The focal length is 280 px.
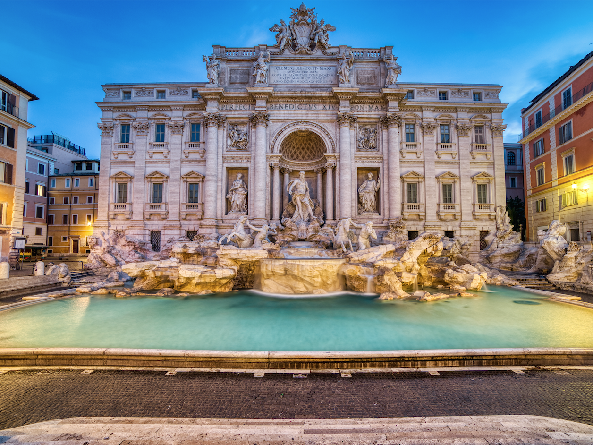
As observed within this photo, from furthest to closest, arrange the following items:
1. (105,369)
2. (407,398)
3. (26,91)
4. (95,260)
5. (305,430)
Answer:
(26,91) > (95,260) > (105,369) > (407,398) > (305,430)

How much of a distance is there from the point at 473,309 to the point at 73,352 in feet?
36.2

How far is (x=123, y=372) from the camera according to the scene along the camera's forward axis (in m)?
5.10

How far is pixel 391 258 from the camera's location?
1328cm

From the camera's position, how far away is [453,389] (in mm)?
4455

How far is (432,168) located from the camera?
2121 cm

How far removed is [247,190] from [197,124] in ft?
22.3

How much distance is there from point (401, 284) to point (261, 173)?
12.2m

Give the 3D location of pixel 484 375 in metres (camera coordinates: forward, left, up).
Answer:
(4.85, -3.30, -2.69)

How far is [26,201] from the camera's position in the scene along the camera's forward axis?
32.2m

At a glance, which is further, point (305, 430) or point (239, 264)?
point (239, 264)

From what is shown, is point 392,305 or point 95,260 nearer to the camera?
point 392,305

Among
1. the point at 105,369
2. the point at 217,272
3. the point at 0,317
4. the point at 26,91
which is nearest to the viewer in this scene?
the point at 105,369

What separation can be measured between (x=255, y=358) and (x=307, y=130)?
1801cm

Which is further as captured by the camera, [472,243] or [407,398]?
[472,243]

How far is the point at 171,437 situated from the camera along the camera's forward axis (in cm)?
324

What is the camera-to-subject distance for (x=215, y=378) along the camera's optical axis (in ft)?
16.0

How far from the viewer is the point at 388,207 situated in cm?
1999

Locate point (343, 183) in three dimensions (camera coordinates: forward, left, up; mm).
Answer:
(19736, -3377, 2735)

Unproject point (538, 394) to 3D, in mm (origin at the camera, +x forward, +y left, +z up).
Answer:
(4299, -3783, -2686)

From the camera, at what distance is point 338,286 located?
12.7m

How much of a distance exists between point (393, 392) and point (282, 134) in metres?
18.6

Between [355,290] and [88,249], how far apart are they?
34402mm
